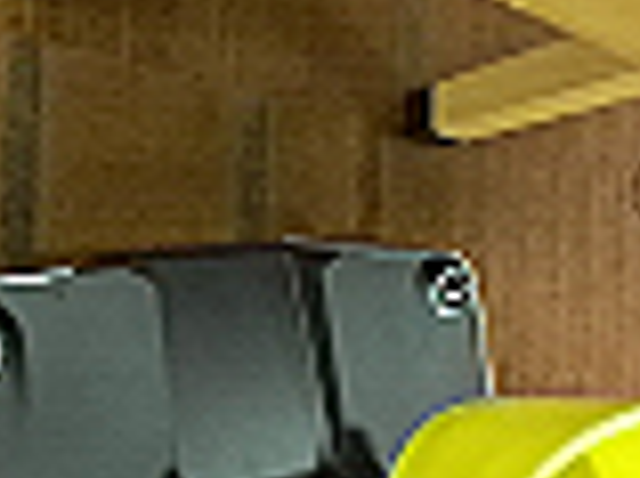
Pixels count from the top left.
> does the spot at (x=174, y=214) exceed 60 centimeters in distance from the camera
yep
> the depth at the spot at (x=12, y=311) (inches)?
23.9 inches
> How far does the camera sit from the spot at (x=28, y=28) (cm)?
88.5 centimeters
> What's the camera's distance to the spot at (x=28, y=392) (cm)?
60.1 centimeters
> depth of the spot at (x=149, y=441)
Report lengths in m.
0.640 meters
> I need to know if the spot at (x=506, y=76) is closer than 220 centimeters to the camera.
yep
